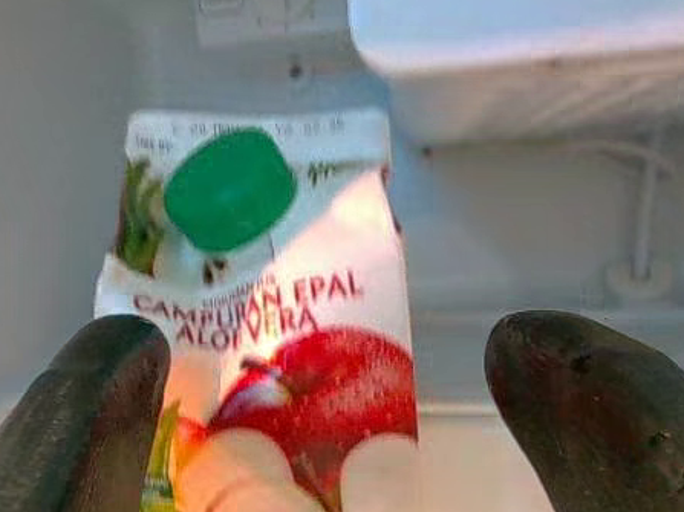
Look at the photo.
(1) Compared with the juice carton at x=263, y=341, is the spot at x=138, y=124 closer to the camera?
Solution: no
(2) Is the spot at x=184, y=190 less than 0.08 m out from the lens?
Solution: no
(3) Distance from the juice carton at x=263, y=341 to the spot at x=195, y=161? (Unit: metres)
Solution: 0.052 m
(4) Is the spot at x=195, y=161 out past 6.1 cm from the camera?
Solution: yes
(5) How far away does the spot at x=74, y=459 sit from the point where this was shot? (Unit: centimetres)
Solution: 6.0 cm
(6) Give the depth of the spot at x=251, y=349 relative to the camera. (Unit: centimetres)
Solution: 12.3 cm
